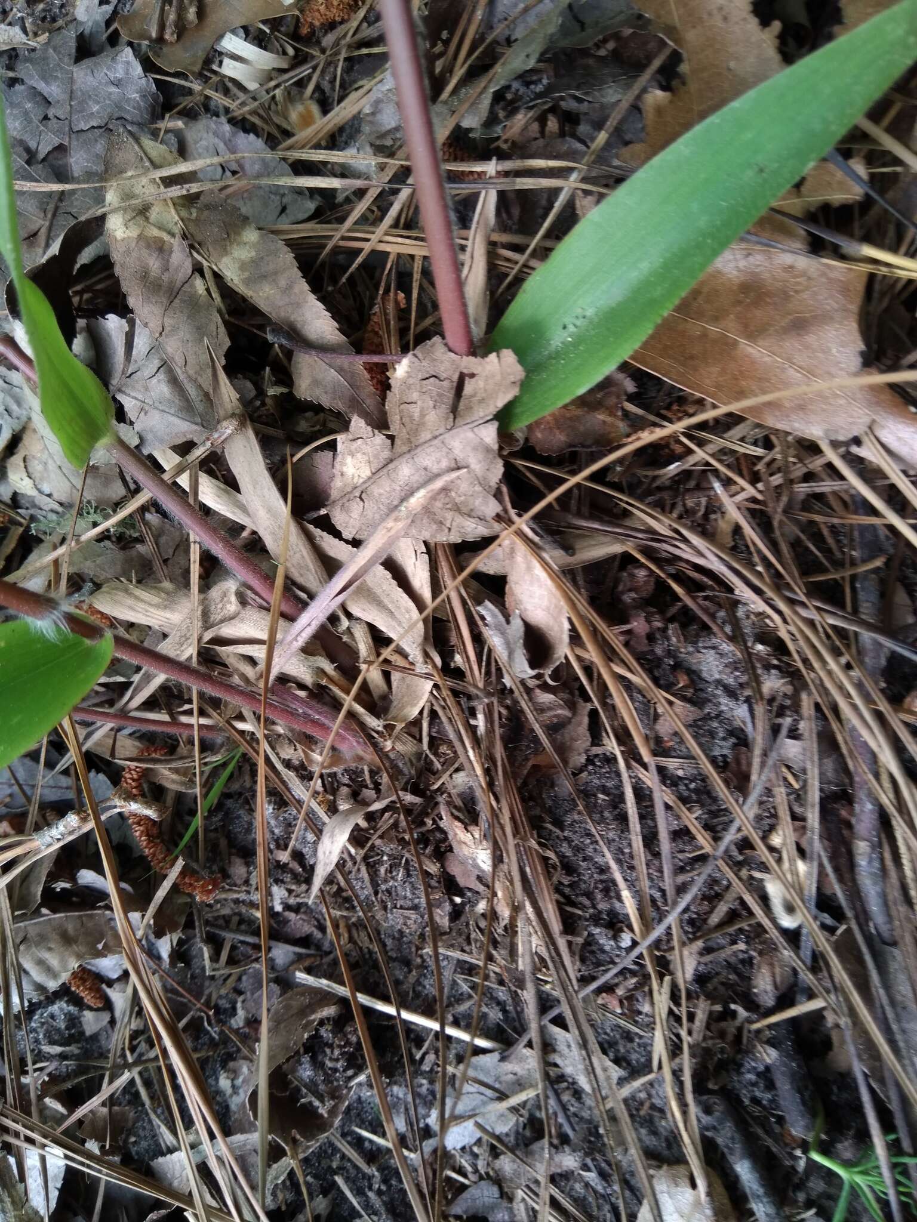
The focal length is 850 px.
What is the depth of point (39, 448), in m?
0.20
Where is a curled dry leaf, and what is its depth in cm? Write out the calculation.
Position in the image: (162, 295)
Endpoints: (130, 133), (188, 439)
Span in the image = √((188 − 130)² + (439 − 133)²) = 311 px
True span ≈ 6.7 cm
Depth = focal length × true span / span in the image = 850 × 6.7 / 311 = 18.3 cm
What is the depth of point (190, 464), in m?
0.18
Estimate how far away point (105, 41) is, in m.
0.20
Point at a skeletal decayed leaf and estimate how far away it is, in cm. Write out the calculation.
Position in the image: (428, 446)
Endpoints: (365, 537), (497, 353)
Span in the image = √((497 − 365)² + (537 − 353)²) = 226 px
True span ≈ 4.3 cm
Depth = focal length × true span / span in the image = 850 × 4.3 / 226 = 16.2 cm
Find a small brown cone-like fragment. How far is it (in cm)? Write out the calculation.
Position in the image: (379, 340)
Endpoints: (379, 397), (385, 293)
Span in the image = √((385 − 379)² + (397 − 293)²) = 104 px
True span ≈ 2.2 cm
Depth = focal length × true span / span in the image = 850 × 2.2 / 104 = 18.0 cm
